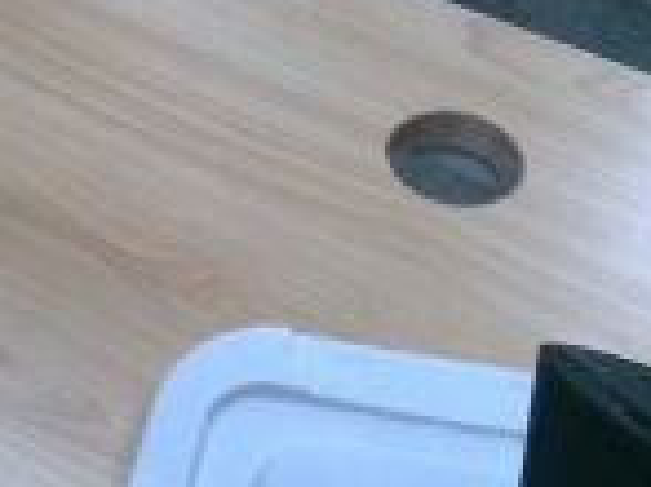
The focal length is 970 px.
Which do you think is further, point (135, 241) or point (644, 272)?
point (644, 272)

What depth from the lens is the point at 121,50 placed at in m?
0.397

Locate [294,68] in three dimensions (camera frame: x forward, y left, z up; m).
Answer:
(0.402, 0.014, 0.070)

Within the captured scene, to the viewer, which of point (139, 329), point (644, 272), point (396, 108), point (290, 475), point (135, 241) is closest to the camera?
point (290, 475)

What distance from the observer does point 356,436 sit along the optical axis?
0.288 meters

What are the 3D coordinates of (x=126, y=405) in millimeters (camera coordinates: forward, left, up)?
(289, 61, -49)

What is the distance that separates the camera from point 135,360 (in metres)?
0.300

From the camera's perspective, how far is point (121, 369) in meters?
0.297

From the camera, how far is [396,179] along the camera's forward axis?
0.369m

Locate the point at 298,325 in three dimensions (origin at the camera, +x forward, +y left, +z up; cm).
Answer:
(31.8, 0.9, -2.7)

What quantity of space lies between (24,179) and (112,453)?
0.120 m

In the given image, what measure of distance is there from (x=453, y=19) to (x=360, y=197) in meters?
0.113

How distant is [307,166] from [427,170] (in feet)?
0.147

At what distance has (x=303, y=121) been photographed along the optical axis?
0.382 m

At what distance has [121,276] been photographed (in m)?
0.322

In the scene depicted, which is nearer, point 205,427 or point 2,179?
point 205,427

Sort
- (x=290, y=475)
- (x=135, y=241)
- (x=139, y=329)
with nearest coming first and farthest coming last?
1. (x=290, y=475)
2. (x=139, y=329)
3. (x=135, y=241)

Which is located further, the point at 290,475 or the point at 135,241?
the point at 135,241

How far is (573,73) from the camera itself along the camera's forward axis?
0.420 meters

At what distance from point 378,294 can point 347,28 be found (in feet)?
0.457

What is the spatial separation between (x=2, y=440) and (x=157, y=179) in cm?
11.9

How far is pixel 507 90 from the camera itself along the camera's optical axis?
0.408 metres

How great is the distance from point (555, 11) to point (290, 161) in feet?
4.185
